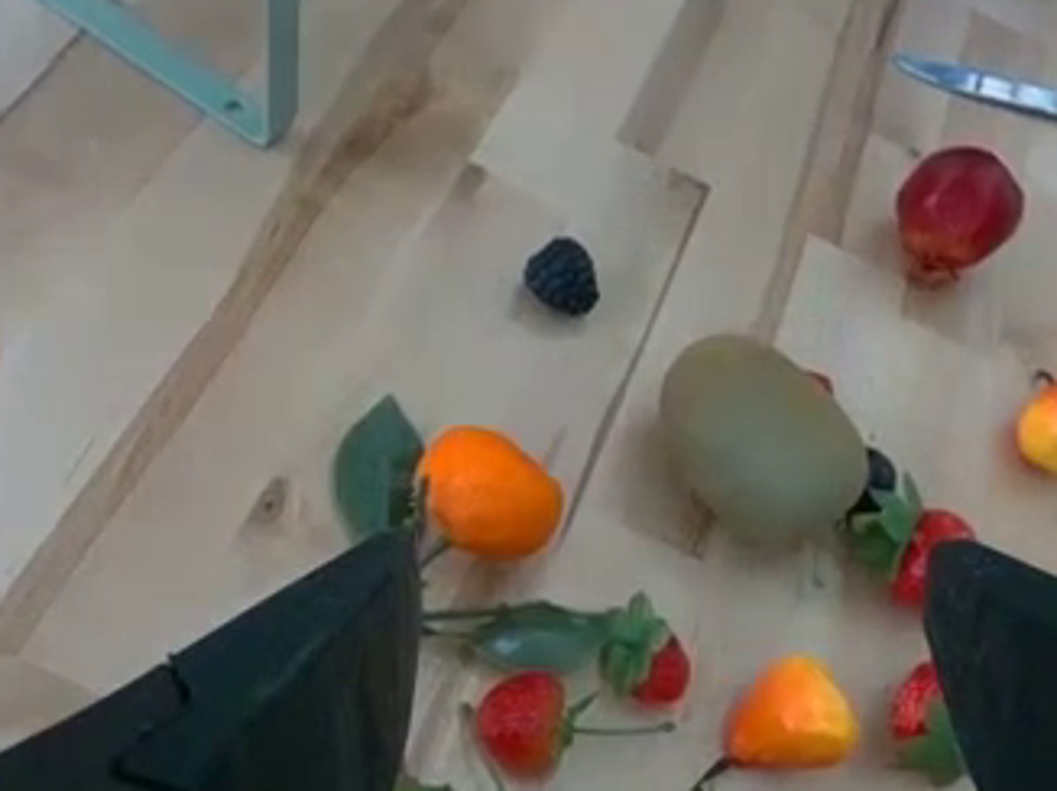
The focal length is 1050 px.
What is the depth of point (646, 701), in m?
0.303
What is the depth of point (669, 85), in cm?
44.0
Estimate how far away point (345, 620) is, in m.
0.084
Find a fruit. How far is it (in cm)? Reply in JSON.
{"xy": [958, 192], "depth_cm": 40.3}
